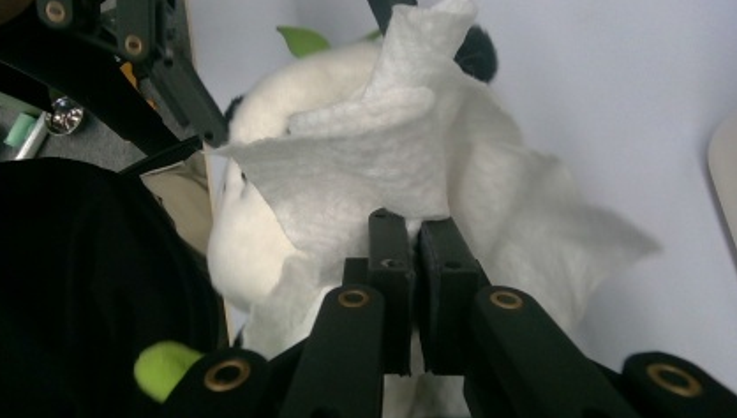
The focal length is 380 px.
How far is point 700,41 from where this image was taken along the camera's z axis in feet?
0.782

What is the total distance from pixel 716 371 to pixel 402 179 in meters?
0.221

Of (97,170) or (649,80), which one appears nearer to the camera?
(649,80)

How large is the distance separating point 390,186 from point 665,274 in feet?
0.663

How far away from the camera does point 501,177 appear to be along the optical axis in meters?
0.116

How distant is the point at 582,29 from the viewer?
25.5 centimetres

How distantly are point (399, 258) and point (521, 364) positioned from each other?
0.109ft

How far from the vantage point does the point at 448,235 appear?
91 millimetres

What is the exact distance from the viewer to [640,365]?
5.6cm

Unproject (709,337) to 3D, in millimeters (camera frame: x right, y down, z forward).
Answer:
(182, 69, 203)

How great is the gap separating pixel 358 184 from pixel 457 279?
40 mm

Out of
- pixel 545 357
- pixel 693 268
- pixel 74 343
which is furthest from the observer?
pixel 74 343

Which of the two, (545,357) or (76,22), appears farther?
(76,22)

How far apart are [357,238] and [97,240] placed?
1.034ft

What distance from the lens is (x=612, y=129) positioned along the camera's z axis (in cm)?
23.6

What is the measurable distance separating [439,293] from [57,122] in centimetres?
144.2

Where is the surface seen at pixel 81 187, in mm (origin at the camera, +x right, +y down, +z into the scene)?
(-267, -20, 353)

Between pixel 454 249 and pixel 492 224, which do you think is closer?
pixel 454 249

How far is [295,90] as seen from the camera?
0.122m

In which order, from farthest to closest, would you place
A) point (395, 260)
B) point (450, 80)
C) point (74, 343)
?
point (74, 343), point (450, 80), point (395, 260)

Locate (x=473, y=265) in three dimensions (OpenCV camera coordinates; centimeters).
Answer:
(2.1, 1.1, 7.8)

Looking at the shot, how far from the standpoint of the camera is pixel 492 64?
0.857ft

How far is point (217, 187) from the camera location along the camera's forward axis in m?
0.281
